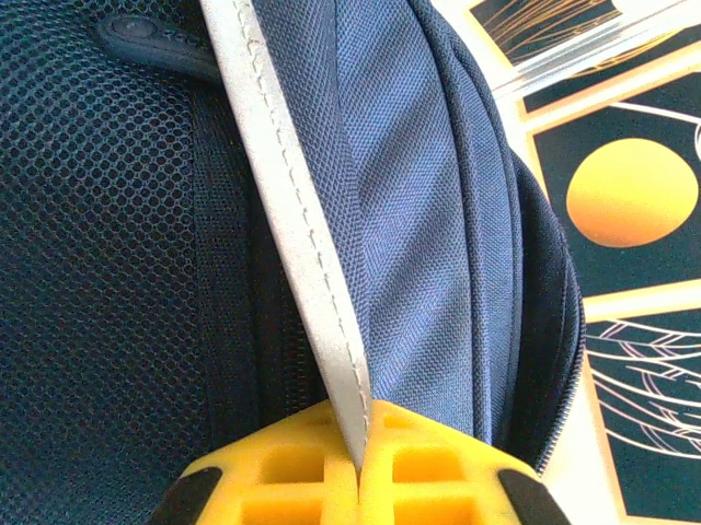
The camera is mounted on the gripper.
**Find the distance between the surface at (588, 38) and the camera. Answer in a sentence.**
The range from the camera to the surface at (588, 38) is 71.1 cm.

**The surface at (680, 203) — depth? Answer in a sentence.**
The depth of the surface at (680, 203) is 66.0 cm.

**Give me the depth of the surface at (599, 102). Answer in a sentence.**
Relative to the camera, the surface at (599, 102) sits at a depth of 73.1 cm.

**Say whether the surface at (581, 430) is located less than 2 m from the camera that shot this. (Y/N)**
Y

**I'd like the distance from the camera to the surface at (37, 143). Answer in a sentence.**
The range from the camera to the surface at (37, 143) is 7.7 cm.

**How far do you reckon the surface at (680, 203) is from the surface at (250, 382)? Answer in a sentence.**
The surface at (680, 203) and the surface at (250, 382) sit about 79.0 cm from each other.

